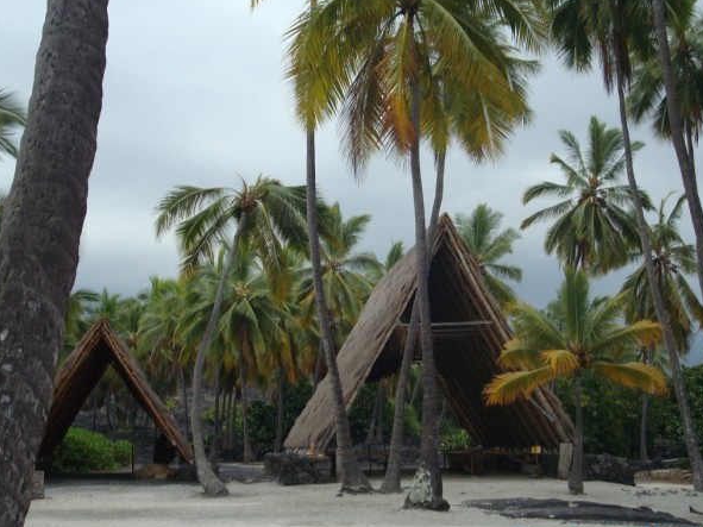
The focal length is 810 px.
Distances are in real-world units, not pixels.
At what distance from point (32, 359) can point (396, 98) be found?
9.32 meters

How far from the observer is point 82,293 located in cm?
3687

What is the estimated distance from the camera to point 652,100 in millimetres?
21470

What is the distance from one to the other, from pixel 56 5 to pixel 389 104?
885 cm

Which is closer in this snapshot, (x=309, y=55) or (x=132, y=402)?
(x=309, y=55)

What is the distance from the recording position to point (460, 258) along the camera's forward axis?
20.8 metres

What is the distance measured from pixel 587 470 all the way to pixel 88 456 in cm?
1721

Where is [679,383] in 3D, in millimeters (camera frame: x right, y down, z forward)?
(7878, 2883, 19192)

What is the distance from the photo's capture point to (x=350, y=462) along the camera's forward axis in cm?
1709

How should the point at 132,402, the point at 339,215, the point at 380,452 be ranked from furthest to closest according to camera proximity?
the point at 132,402 > the point at 339,215 > the point at 380,452

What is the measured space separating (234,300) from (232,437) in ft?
44.0

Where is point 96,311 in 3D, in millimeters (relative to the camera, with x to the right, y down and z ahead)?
(-15199, 2844, 48739)

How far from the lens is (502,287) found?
98.8ft

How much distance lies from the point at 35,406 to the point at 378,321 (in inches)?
680

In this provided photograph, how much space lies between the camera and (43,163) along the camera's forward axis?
4.45 metres

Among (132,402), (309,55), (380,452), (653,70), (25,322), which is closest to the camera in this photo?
(25,322)

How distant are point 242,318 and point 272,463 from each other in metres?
10.7

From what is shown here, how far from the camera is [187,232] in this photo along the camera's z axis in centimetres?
1957

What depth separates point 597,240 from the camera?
27965 mm

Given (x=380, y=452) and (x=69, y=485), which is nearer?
(x=69, y=485)

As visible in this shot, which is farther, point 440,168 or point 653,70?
point 653,70

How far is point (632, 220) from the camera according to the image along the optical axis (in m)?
27.8

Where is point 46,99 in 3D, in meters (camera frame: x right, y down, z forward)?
(-1.72, -0.93, 4.63)
